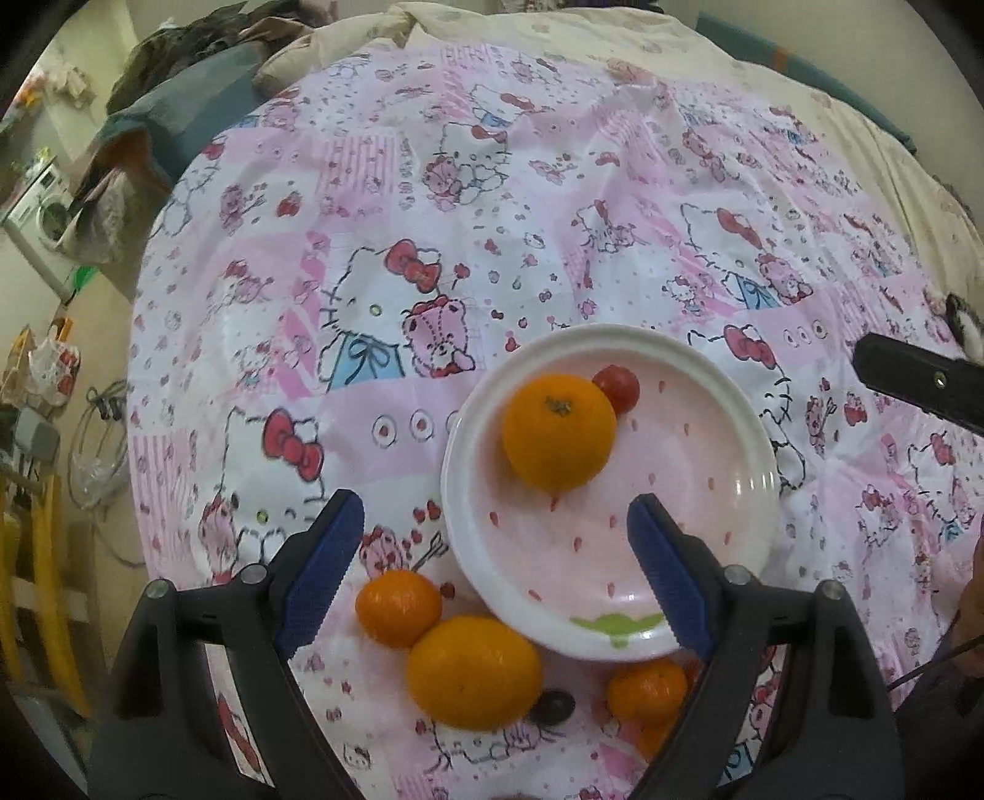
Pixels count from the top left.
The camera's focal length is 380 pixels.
From the camera's view, which side of the small mandarin @ (398, 607) should I push, left or right, to slide it away from the cherry tomato @ (617, 387)?
=> right
If you pan a magnifier downward starting at the photo's top edge, which of the dark grape @ (553, 705) or the large orange @ (558, 431) does it pass over first?
=> the large orange
If you set aside whichever of the big orange @ (473, 672) and the cherry tomato @ (617, 387) is farther from the camera, is the cherry tomato @ (617, 387) what remains?
=> no
